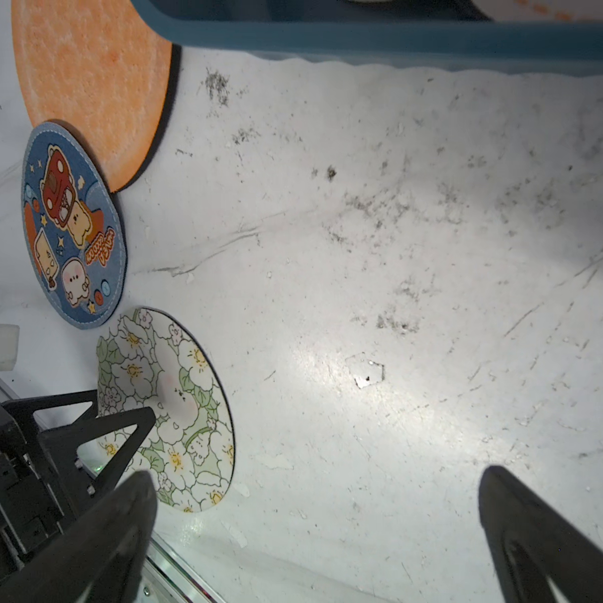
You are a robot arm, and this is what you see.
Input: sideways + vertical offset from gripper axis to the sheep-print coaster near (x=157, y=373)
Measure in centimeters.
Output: It's 14.2 cm to the left and 10.5 cm down in the gripper's frame.
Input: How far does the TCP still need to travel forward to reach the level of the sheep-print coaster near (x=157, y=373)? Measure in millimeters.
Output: It's 179 mm.
